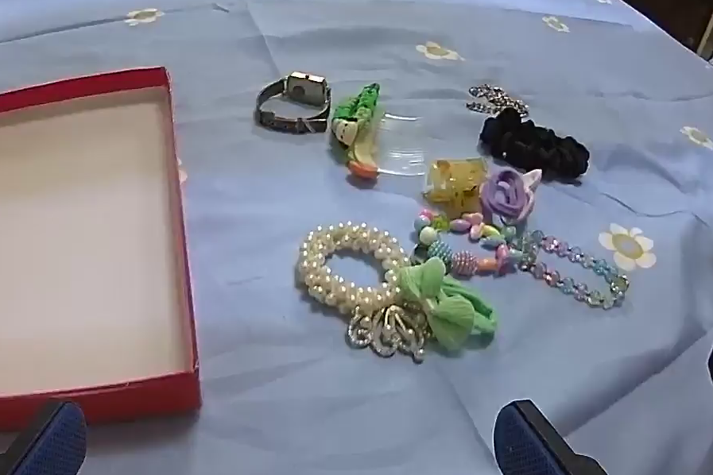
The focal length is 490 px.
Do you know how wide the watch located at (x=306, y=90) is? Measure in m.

about 0.058 meters

